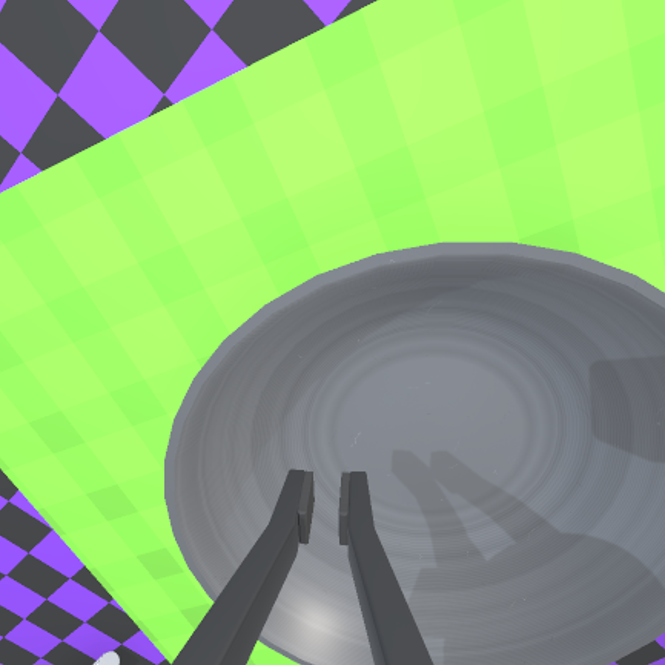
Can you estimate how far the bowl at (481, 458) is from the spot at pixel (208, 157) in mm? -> About 156 mm.
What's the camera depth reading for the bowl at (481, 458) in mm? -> The depth is 172 mm.
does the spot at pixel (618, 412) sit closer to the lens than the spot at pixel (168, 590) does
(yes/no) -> yes
